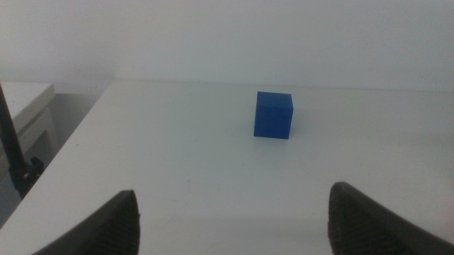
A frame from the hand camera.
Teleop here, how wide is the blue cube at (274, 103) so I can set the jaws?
around 50 mm
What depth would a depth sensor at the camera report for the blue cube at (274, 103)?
around 448 mm
